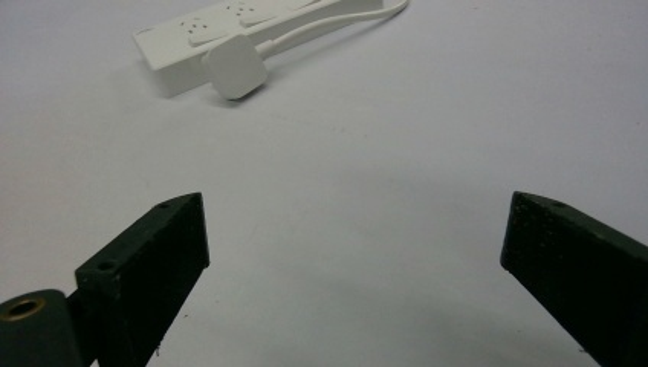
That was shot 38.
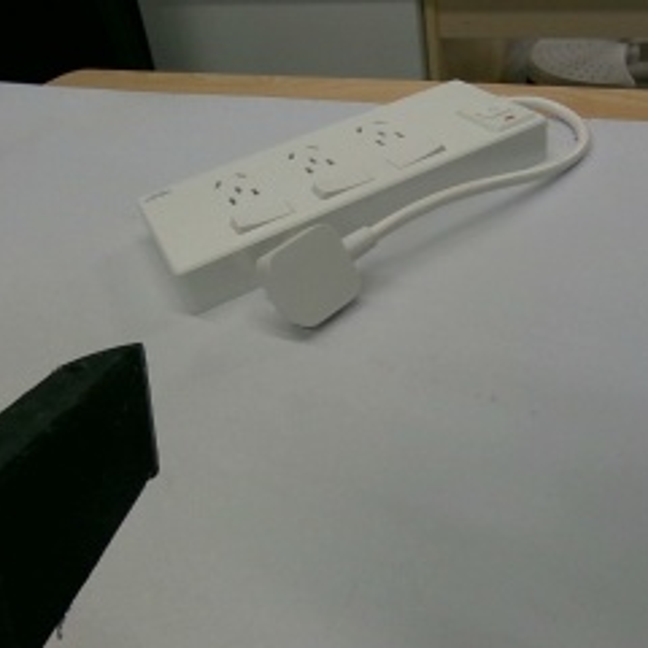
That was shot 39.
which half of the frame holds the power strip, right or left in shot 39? Right.
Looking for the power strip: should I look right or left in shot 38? Left.
